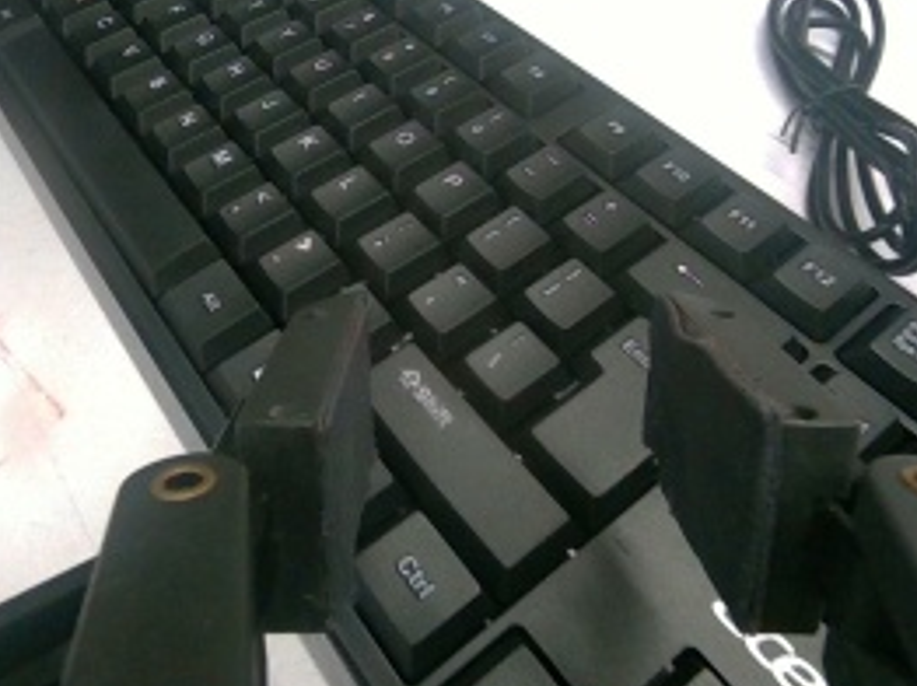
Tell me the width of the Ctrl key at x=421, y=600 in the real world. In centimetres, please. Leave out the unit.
1.8
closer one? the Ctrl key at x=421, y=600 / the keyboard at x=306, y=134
Ctrl key
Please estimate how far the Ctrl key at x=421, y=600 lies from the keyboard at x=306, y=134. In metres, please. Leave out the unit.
0.113
